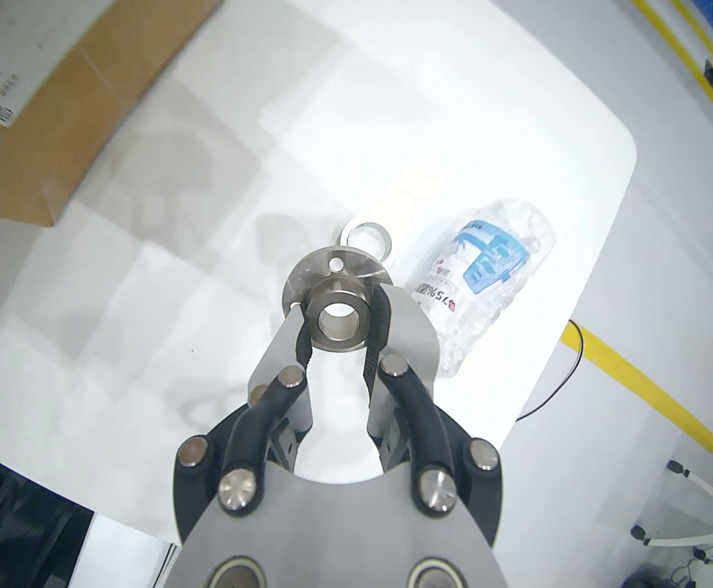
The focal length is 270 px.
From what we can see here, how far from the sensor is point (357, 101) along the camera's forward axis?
22.8cm

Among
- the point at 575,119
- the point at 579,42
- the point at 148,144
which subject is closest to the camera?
the point at 148,144

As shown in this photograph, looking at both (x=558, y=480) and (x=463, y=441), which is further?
(x=558, y=480)

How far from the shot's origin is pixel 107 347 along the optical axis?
20.9cm

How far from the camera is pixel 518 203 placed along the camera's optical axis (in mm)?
205

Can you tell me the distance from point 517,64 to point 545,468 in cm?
124.7

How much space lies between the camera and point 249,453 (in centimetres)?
6.4

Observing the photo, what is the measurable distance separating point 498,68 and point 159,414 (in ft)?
1.45

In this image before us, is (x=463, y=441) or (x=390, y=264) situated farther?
(x=390, y=264)

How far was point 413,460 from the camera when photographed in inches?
2.48

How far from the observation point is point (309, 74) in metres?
0.22

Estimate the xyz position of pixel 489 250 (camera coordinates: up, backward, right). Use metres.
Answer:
(0.033, -0.196, 0.101)

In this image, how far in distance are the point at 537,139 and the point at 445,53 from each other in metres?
0.12

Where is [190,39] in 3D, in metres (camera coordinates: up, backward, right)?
(0.209, -0.200, -0.130)

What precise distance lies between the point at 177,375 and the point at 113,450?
8.3 centimetres

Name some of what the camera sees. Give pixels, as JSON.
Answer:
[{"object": "crinkled clear plastic bottle", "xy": [484, 266]}]

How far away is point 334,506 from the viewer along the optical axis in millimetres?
58

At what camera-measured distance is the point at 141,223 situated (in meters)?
0.21
